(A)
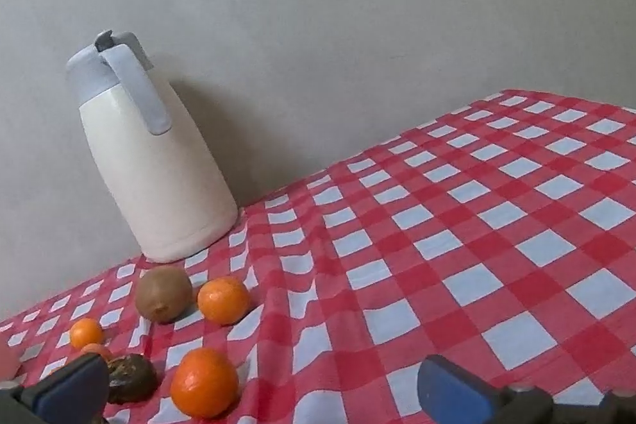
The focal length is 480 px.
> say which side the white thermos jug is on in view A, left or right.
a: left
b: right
a: left
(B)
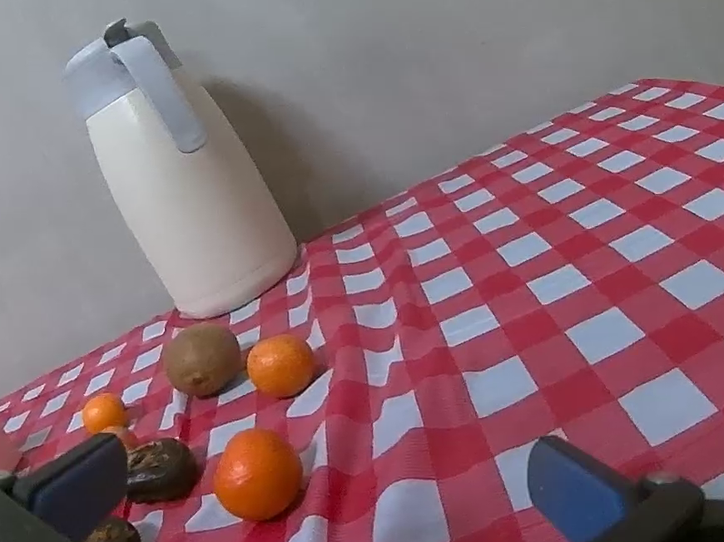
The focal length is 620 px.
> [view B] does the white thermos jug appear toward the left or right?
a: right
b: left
b: left
